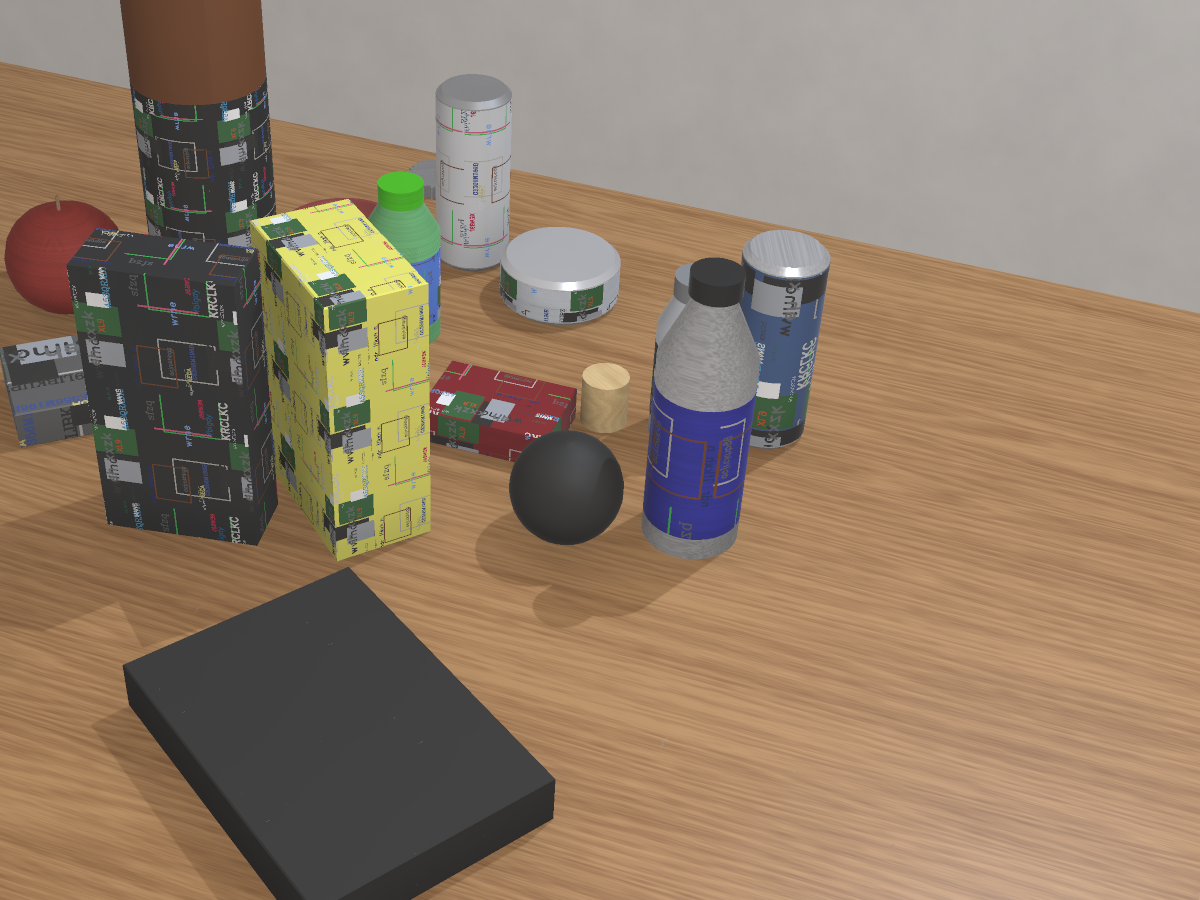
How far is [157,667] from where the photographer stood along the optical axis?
84.1cm

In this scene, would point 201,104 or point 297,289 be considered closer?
point 297,289

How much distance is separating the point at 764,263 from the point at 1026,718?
30.2cm

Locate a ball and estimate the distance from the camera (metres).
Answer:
(566, 487), 0.937 metres

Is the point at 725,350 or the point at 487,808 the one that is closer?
the point at 487,808

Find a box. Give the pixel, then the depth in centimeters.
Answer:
(346, 375), 88.6 centimeters

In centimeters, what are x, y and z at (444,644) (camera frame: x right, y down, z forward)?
(-8.4, 10.6, 90.8)

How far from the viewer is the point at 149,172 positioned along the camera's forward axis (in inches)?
43.70

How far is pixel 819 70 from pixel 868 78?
0.04 m

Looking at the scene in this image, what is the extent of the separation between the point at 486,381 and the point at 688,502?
0.18 meters

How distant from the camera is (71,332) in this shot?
1130mm

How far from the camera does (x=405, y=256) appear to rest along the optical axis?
1.09 m

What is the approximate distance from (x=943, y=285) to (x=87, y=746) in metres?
0.71

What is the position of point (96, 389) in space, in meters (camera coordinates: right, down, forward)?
(-0.275, -0.033, 0.913)

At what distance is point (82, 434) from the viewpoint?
1037 mm

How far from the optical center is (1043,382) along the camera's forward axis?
1145 mm

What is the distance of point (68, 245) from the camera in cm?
110.0

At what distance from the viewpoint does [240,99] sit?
3.543ft
